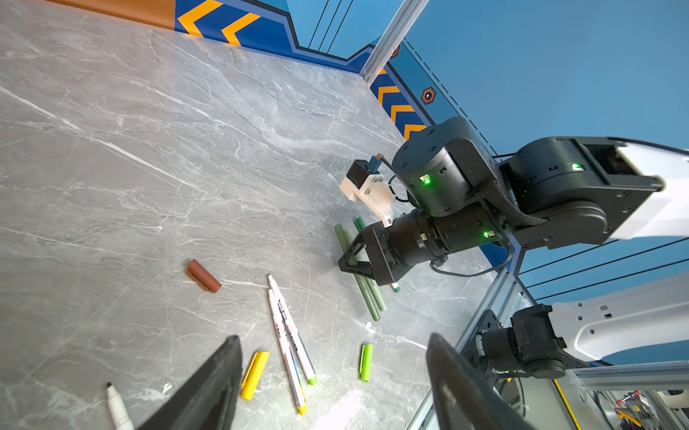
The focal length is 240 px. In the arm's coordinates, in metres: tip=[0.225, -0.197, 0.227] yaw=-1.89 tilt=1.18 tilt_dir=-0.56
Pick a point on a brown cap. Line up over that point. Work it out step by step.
Brown cap: pixel (203, 275)
Spot straight below the gripper: (222, 386)
Offset right in the picture ≈ -0.048 m
Offset up in the picture ≈ 0.095 m
Picture right, in the arm's axes = (cos(yaw), sin(yaw)) = (cos(-1.89), sin(-1.89)) = (-0.314, -0.949)
Picture up, in the arm's axes = (-sin(yaw), cos(yaw)) = (0.949, -0.314)
Move = offset right × picture right + offset up × picture up = -0.048 × (-0.314, -0.949) + 0.095 × (0.949, -0.314) = (0.105, 0.016) m
New position = tip + move = (0.225, -0.197) + (0.105, 0.016) = (0.330, -0.181) m
Distance to move = √(0.105² + 0.016²) = 0.106 m
Lined up before the move (within 0.02 m)? 0.106 ≥ 0.02, so no
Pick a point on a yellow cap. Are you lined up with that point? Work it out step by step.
Yellow cap: pixel (255, 373)
Spot straight below the gripper: (222, 386)
Offset right in the picture ≈ 0.027 m
Offset up in the picture ≈ 0.011 m
Picture right, in the arm's axes = (cos(yaw), sin(yaw)) = (cos(-1.89), sin(-1.89)) = (-0.314, -0.949)
Picture up, in the arm's axes = (-sin(yaw), cos(yaw)) = (0.949, -0.314)
Move = offset right × picture right + offset up × picture up = 0.027 × (-0.314, -0.949) + 0.011 × (0.949, -0.314) = (0.002, -0.029) m
New position = tip + move = (0.225, -0.197) + (0.002, -0.029) = (0.227, -0.226) m
Distance to move = √(0.002² + (-0.029)²) = 0.029 m
Lined up (within 0.02 m)? 0.029 ≥ 0.02, so no
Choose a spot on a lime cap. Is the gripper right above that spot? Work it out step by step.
Lime cap: pixel (366, 362)
Spot straight below the gripper: (222, 386)
Offset right in the picture ≈ 0.174 m
Offset up in the picture ≈ 0.029 m
Picture right, in the arm's axes = (cos(yaw), sin(yaw)) = (cos(-1.89), sin(-1.89)) = (-0.314, -0.949)
Picture up, in the arm's axes = (-sin(yaw), cos(yaw)) = (0.949, -0.314)
Move = offset right × picture right + offset up × picture up = 0.174 × (-0.314, -0.949) + 0.029 × (0.949, -0.314) = (-0.027, -0.174) m
New position = tip + move = (0.225, -0.197) + (-0.027, -0.174) = (0.198, -0.371) m
Distance to move = √((-0.027)² + (-0.174)²) = 0.176 m
Lined up (within 0.02 m)? 0.176 ≥ 0.02, so no
